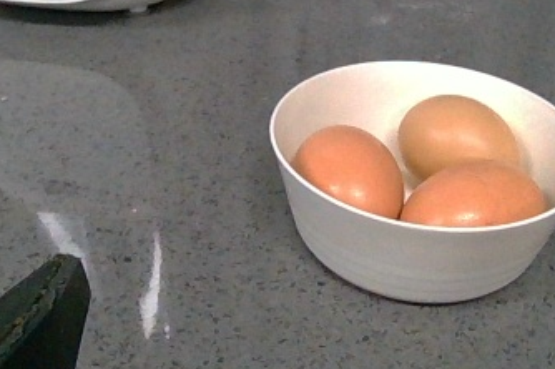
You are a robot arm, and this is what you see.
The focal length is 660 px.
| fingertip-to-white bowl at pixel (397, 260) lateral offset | Right by 27 millimeters. |
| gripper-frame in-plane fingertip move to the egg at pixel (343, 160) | Right by 11 millimeters, down by 64 millimeters. |
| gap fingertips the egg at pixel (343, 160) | 146 millimeters. |
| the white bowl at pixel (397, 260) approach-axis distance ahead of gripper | 90 millimeters. |
